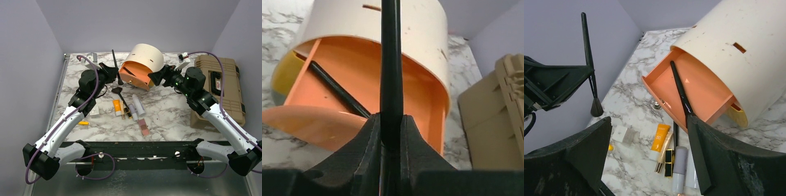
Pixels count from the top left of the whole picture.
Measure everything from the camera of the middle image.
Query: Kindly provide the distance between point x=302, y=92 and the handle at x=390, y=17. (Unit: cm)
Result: 19.7 centimetres.
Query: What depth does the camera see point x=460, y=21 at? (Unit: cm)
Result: 88.4 centimetres.
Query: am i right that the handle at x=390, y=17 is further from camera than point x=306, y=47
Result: No.
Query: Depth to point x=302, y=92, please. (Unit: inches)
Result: 11.9 inches.
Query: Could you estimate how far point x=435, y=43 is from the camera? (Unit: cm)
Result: 36.0 centimetres.
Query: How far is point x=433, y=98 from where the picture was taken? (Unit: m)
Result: 0.407 metres.
